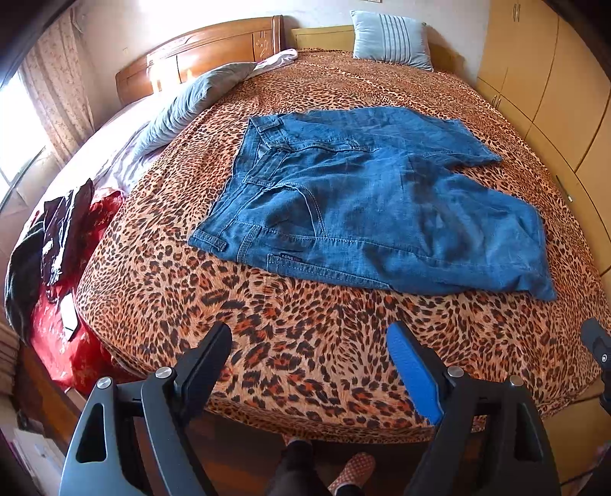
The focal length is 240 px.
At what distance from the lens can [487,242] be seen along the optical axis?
12.17 inches

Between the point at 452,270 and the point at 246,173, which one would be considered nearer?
the point at 452,270

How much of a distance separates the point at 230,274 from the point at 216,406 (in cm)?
22.3

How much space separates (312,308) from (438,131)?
534mm

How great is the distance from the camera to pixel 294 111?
0.562 metres

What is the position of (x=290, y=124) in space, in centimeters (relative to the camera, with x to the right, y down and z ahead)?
(-3.7, -30.4, 47.6)

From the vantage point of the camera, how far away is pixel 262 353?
0.835ft

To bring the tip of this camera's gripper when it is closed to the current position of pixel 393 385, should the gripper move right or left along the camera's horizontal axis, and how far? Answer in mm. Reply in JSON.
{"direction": "right", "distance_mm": 98}

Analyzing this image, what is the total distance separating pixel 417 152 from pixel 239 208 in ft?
1.225

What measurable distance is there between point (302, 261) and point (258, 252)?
0.058 m

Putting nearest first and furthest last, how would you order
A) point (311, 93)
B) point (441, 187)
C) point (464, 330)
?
point (464, 330) < point (441, 187) < point (311, 93)

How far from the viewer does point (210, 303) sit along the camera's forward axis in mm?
288

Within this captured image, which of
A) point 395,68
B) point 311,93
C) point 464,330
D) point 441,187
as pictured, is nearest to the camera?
point 464,330

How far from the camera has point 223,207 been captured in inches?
14.11

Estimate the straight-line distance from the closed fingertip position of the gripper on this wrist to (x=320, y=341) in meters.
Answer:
0.141

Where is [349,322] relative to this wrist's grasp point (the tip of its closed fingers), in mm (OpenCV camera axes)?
(51, 41, 136)

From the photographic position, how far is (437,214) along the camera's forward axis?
327 mm

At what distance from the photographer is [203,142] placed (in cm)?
50.2

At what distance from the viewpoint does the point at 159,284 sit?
30.7 centimetres

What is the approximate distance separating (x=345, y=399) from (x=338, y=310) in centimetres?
10.6

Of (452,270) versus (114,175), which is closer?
(452,270)

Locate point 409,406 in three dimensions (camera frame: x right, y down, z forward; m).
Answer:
(0.117, 0.169, 0.210)

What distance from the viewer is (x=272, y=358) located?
252mm

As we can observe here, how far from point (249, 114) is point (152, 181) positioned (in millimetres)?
324

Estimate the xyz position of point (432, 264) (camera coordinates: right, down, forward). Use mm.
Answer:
(166, 9, 280)

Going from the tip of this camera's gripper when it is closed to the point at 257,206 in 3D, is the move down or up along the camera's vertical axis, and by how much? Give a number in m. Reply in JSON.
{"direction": "up", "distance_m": 0.111}

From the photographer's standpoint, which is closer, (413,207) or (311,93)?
(413,207)
